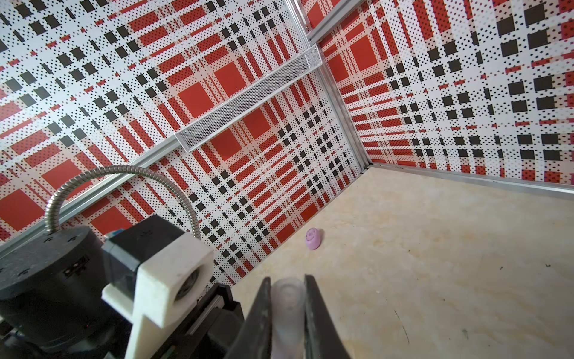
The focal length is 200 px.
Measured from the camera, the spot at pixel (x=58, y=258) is 0.131 m away.
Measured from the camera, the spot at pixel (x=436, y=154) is 0.550 m away.
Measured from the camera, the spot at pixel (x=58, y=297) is 0.130 m away.
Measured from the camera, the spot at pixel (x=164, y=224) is 0.118 m away.
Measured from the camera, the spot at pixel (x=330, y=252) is 0.512 m away.
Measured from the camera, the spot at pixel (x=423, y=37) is 0.412 m away.
